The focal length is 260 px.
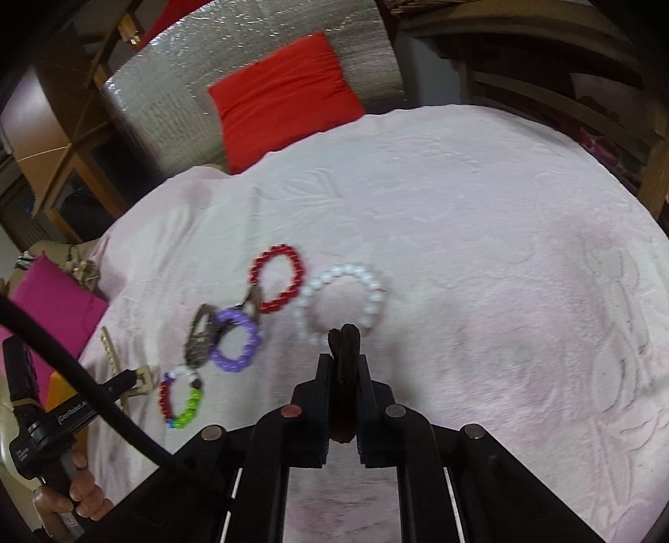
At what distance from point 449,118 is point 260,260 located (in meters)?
0.408

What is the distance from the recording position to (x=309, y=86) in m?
0.525

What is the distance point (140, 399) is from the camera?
21.2 cm

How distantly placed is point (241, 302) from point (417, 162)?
0.851 ft

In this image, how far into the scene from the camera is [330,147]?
0.402 m

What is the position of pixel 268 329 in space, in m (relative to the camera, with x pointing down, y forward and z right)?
(0.028, 0.201, -0.057)

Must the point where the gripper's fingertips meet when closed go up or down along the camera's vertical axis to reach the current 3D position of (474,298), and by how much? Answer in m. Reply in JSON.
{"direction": "up", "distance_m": 0.034}

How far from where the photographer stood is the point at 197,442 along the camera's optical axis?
0.200ft

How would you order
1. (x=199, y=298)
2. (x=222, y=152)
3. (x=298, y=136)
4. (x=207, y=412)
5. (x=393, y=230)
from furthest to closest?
(x=222, y=152)
(x=298, y=136)
(x=199, y=298)
(x=393, y=230)
(x=207, y=412)

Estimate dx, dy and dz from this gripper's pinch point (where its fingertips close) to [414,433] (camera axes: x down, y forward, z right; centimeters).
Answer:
(0.5, -6.2, 2.1)

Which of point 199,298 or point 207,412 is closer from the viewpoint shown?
point 207,412

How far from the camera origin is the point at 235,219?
34.7cm

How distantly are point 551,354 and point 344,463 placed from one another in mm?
147

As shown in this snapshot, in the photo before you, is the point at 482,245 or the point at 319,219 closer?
the point at 482,245

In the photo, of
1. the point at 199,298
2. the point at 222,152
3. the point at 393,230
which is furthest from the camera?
the point at 222,152

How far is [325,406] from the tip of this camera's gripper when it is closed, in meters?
0.044

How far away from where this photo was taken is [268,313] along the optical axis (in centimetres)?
20.9

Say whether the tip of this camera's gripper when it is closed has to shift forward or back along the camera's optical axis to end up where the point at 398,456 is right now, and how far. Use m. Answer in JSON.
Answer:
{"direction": "back", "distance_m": 0.062}

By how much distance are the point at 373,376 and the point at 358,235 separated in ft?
0.421

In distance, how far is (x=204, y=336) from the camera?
8.57 inches

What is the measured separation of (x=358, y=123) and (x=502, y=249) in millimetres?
430

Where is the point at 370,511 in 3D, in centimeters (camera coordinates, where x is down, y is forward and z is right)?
(12.2, 10.6, 1.8)

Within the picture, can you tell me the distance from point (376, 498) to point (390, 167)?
33.0 cm

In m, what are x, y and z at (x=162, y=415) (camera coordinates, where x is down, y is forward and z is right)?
(0.119, 0.189, -0.174)

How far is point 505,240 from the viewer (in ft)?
0.587

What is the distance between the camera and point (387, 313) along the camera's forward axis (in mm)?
177

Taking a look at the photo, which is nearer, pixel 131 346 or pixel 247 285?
pixel 247 285
